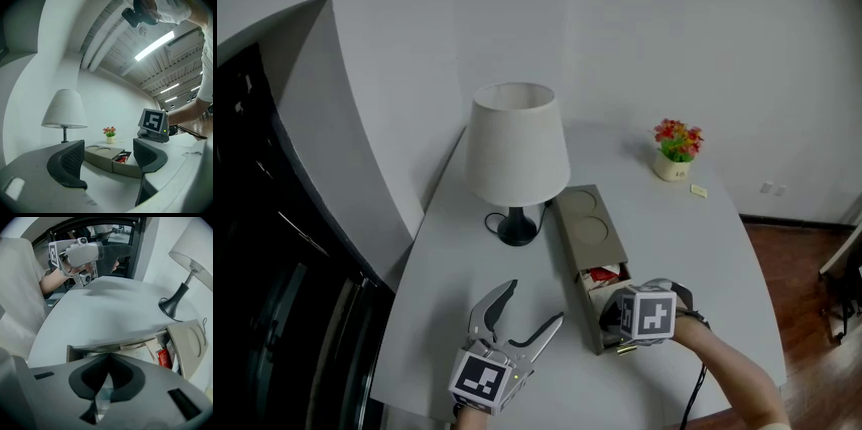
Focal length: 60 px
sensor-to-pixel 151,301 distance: 235 millimetres
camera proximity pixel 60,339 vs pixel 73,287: pixel 60,339
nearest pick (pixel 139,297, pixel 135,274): pixel 139,297
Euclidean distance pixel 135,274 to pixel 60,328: 774 millimetres
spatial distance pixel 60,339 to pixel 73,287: 283 millimetres
